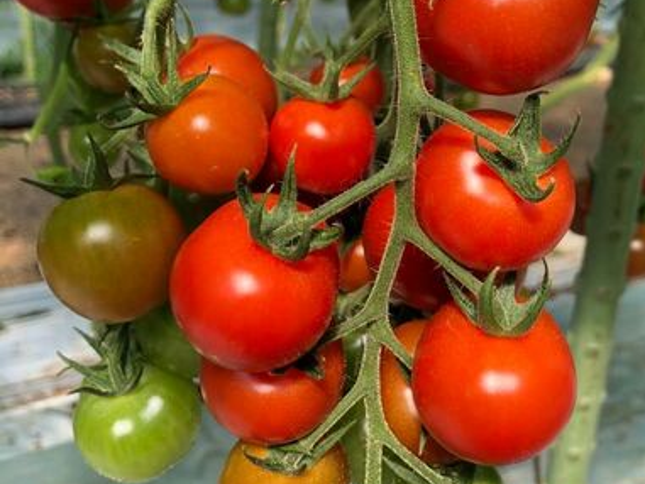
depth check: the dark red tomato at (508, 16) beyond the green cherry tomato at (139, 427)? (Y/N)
N
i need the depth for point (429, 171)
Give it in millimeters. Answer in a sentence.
Point (429, 171) lies at roughly 259 mm from the camera.
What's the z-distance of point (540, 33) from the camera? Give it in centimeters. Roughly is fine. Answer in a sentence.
In this image, the depth of point (540, 33) is roughly 25 cm.
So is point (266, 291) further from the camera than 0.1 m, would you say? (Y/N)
Y
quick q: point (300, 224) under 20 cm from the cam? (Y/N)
N
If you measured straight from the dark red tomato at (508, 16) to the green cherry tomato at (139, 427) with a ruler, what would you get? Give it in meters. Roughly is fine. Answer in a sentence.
From the dark red tomato at (508, 16) to the green cherry tomato at (139, 427) it is 0.13 m.
